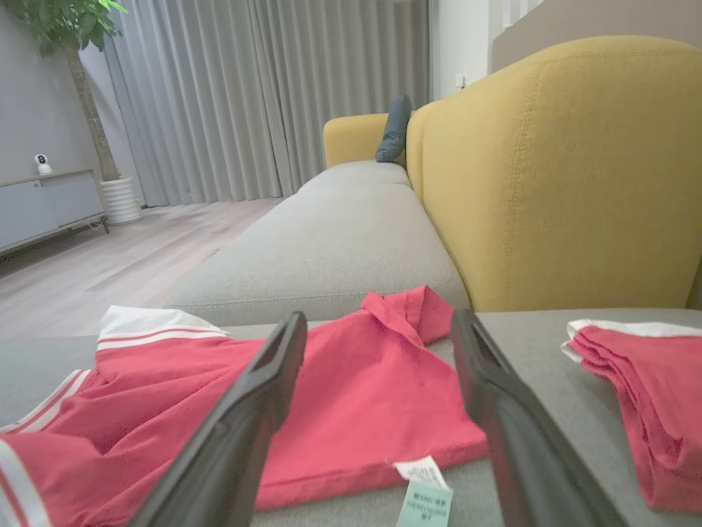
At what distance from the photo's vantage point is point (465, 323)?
98 millimetres

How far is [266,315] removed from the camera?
1.999ft

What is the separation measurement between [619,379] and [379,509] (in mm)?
165

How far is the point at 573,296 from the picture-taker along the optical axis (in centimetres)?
49.8

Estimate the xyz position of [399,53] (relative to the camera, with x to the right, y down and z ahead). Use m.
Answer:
(0.454, -1.926, 3.432)

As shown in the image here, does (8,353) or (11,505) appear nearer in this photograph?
(11,505)

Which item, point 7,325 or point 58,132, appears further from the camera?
point 58,132

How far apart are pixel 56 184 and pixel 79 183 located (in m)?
0.20

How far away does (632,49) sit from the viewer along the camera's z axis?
0.42m

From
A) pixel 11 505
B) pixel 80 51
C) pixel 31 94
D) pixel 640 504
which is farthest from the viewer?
pixel 80 51

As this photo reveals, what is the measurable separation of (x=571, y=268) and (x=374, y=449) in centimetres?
41.6

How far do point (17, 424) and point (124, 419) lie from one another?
5.06 inches

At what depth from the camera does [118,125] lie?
3.63m

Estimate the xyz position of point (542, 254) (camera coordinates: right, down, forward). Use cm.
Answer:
(26.8, -1.3, 49.0)

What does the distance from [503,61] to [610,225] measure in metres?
1.23

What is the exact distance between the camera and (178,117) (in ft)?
12.23

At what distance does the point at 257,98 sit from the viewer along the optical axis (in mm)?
3629

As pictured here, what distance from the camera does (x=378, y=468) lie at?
0.20m

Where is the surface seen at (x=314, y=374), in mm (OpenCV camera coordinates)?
(-28, 86, 274)

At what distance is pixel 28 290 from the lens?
1.88 metres

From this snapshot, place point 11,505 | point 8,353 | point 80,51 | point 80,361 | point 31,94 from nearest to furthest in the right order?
point 11,505 < point 80,361 < point 8,353 < point 31,94 < point 80,51

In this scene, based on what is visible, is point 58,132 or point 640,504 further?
point 58,132

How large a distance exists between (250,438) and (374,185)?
5.015 ft
